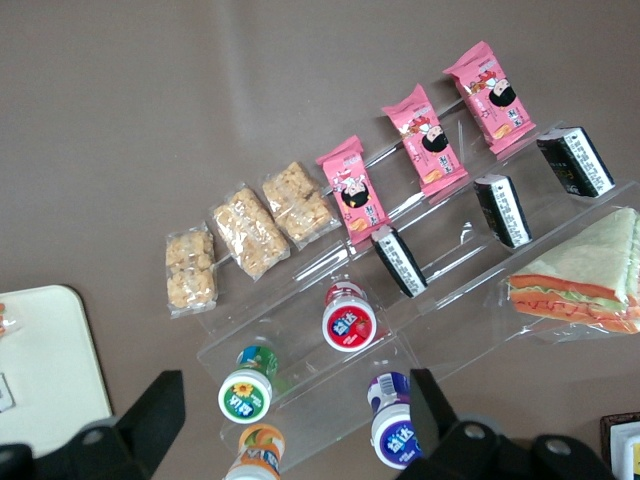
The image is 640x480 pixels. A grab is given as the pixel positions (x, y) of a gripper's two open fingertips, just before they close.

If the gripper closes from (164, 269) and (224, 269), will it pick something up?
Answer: Yes

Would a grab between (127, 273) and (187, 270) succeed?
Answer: No

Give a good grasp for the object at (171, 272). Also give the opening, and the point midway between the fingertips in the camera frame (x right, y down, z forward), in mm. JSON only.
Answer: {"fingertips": [[164, 276], [223, 266]], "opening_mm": 86, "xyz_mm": [-183, 43, 537]}

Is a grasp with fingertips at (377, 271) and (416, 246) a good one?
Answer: Yes

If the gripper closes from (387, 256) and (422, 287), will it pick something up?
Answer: No

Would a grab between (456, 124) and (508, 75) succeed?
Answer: Yes

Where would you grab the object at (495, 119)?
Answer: [[456, 126], [515, 85]]

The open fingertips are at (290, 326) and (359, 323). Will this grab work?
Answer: No

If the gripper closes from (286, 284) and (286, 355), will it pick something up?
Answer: No

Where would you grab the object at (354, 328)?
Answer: [[313, 319], [383, 313]]

